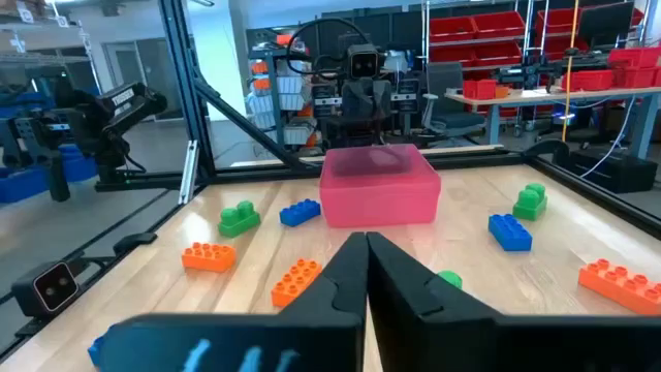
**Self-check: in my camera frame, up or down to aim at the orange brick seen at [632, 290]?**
down

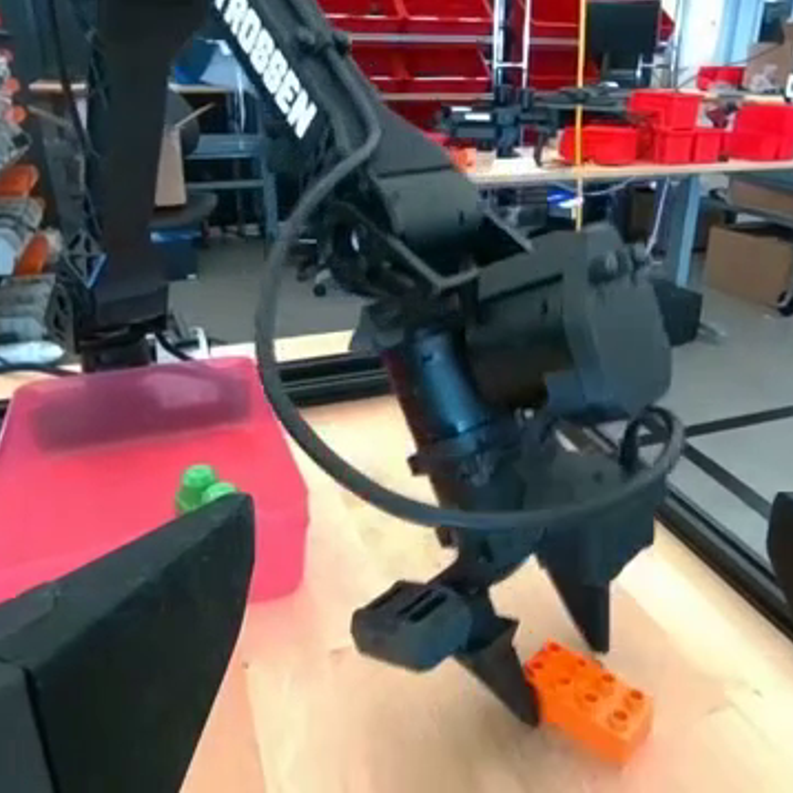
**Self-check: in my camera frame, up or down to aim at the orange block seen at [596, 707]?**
down

